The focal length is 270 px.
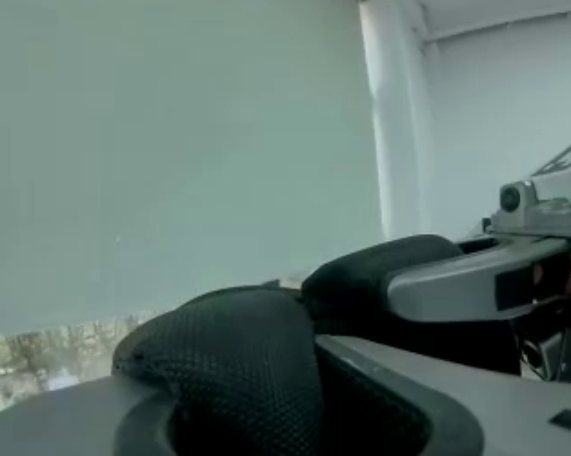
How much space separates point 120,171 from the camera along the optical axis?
1.725 ft

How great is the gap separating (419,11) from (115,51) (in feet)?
8.799

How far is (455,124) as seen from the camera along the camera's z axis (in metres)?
2.310

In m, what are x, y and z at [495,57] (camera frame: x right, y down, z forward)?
(2.070, -1.641, 1.971)

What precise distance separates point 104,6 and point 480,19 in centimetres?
315.7

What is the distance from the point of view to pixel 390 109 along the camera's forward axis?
1.623m

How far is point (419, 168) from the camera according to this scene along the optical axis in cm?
158.6

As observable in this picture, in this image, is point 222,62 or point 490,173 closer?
point 222,62

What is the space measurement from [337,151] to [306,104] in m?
0.288

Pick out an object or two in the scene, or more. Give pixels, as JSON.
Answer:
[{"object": "black mesh strap", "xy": [235, 378]}, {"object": "drawn window blind", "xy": [126, 71]}]

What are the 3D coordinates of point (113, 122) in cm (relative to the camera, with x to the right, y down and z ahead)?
(-37.0, -21.9, 50.7)

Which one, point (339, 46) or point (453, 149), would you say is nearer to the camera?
point (339, 46)

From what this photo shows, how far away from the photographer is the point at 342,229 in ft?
4.078

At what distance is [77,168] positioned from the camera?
18.03 inches

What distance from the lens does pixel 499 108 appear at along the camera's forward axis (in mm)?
2040

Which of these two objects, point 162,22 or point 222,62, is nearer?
point 162,22

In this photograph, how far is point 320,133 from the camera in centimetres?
112.9

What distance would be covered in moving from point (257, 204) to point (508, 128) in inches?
102.60
